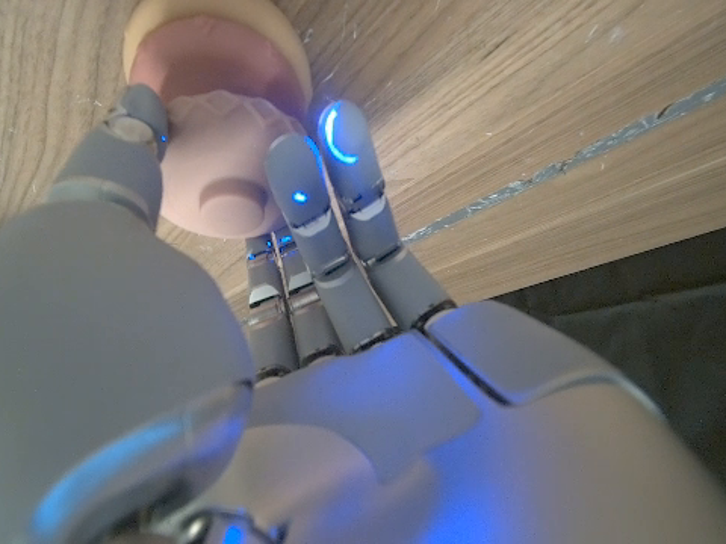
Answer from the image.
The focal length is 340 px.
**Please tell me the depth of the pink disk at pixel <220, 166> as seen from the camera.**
11.9 cm

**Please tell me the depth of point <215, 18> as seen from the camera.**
13.2 cm

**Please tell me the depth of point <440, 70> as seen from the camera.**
19.7 cm

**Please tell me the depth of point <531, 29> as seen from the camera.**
18.7 cm

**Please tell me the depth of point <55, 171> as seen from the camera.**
20.8 cm

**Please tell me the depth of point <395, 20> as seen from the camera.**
16.8 cm

